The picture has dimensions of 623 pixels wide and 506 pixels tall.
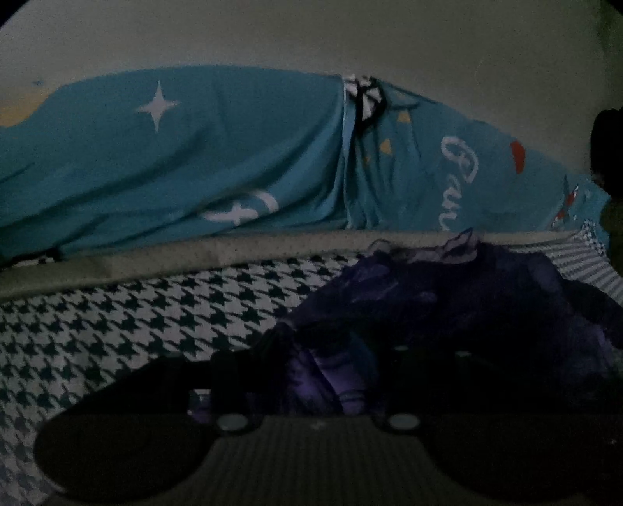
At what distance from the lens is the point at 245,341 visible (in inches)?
7.61

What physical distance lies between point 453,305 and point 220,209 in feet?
0.728

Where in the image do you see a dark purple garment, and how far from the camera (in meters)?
(447,311), 0.222 meters

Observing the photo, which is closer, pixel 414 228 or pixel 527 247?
pixel 414 228

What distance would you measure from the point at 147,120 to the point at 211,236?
125mm

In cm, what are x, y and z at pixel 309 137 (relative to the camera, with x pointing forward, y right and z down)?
(25.6, -0.7, -12.6)

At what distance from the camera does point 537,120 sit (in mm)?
460

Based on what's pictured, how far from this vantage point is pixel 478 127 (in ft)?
1.122

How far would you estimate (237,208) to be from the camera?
0.844ft

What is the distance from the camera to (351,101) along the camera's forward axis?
0.834 ft

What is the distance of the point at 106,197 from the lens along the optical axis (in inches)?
8.12

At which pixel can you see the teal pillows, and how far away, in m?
(175, 155), 0.218 m

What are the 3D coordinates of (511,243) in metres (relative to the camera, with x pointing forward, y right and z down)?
(0.400, 0.315, -0.045)

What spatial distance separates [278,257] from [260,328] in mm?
82

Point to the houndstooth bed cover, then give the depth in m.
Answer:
(116, 318), 0.182 m

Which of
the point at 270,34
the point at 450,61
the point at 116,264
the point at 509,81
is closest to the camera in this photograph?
the point at 116,264

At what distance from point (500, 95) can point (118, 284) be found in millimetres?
644

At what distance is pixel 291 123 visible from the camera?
247 mm

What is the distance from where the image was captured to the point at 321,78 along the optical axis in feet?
0.825

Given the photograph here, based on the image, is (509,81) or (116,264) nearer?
(116,264)
